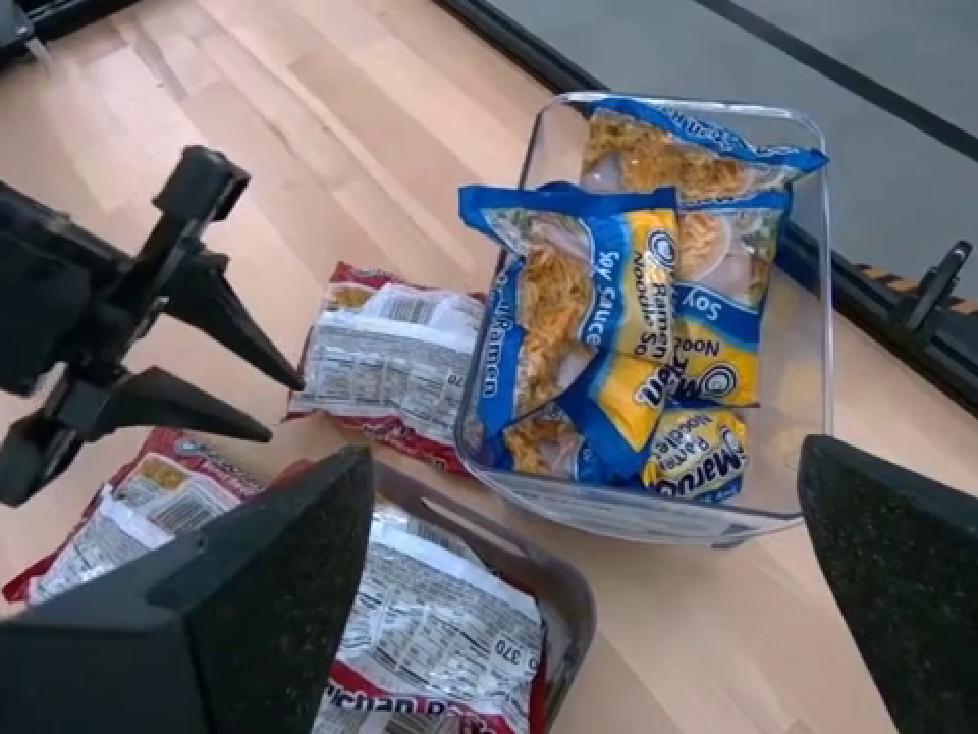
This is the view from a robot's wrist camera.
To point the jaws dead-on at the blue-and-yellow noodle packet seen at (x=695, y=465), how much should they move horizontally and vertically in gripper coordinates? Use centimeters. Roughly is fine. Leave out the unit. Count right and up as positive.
(7, -10)
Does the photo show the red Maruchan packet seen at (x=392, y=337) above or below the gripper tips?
above
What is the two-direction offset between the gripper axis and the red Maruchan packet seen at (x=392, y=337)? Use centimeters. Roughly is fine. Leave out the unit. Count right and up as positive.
(-9, -6)
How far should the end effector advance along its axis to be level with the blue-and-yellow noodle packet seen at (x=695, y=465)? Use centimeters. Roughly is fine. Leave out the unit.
18
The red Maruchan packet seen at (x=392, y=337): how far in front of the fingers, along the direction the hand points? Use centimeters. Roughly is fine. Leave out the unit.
26
